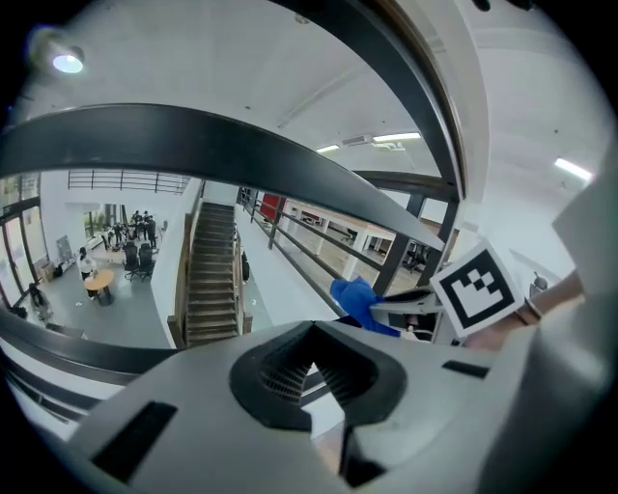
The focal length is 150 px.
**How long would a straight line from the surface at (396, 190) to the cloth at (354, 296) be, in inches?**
22.5 in

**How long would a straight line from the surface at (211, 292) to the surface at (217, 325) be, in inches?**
33.4 in

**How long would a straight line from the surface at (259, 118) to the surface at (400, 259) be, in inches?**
247.1 in

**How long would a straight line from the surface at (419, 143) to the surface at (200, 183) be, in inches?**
262.2 in

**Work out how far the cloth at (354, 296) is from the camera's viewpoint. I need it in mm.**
250 mm

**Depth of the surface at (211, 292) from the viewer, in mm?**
3252 mm

